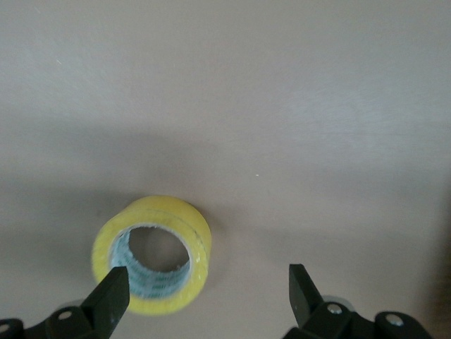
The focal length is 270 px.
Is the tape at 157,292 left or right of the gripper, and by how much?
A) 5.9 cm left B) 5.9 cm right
A) 5.9 cm left

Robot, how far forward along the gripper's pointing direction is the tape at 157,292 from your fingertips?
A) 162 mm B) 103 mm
B) 103 mm

